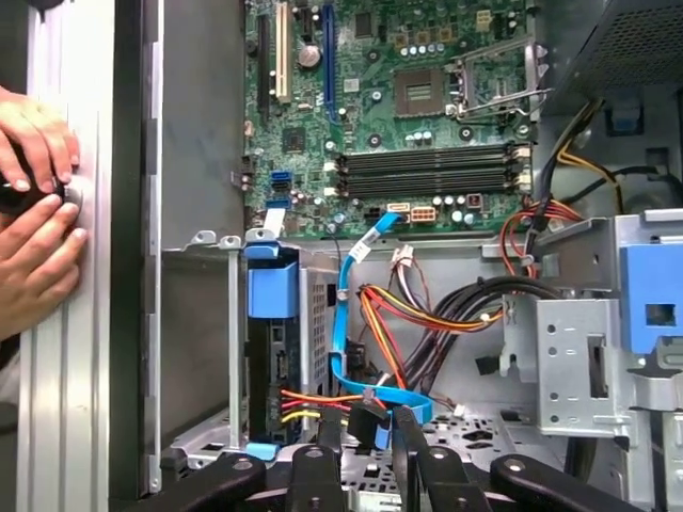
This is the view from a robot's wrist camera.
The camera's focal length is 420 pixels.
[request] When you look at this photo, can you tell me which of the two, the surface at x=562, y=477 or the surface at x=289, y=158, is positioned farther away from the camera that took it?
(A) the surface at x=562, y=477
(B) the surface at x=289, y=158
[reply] (B) the surface at x=289, y=158
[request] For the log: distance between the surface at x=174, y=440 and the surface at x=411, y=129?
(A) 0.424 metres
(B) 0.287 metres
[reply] (B) 0.287 metres
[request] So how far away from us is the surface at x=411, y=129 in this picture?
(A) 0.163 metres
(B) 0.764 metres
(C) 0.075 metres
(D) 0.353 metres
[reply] (D) 0.353 metres
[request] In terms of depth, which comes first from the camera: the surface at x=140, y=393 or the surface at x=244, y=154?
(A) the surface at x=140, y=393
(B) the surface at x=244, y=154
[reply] (A) the surface at x=140, y=393
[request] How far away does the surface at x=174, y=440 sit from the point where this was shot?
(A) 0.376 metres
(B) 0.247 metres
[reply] (B) 0.247 metres
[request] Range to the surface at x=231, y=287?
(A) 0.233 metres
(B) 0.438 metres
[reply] (A) 0.233 metres
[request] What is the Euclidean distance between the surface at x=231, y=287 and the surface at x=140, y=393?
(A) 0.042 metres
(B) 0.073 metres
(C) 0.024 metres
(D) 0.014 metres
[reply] (B) 0.073 metres
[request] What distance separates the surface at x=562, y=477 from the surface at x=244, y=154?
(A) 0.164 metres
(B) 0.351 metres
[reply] (B) 0.351 metres
